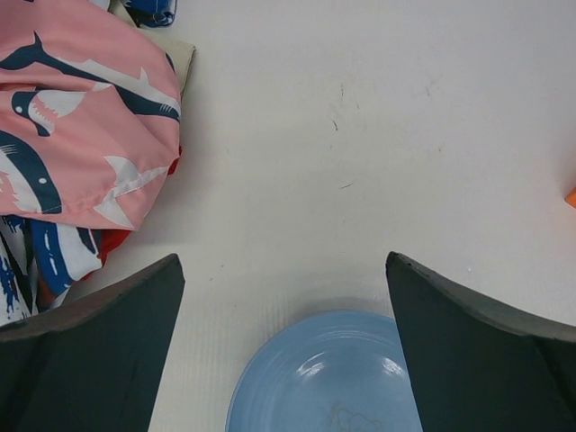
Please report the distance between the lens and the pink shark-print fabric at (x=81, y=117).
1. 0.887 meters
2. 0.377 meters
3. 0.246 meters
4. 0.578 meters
3
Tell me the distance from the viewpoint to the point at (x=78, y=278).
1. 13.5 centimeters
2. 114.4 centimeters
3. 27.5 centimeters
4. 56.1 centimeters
3
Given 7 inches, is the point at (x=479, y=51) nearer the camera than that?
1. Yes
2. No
2
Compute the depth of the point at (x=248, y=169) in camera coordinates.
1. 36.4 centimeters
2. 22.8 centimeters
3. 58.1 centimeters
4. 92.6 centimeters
1
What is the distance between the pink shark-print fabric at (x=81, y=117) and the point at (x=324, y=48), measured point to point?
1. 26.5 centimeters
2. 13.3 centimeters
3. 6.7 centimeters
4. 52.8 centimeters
1
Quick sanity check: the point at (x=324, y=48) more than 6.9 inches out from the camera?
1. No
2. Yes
2
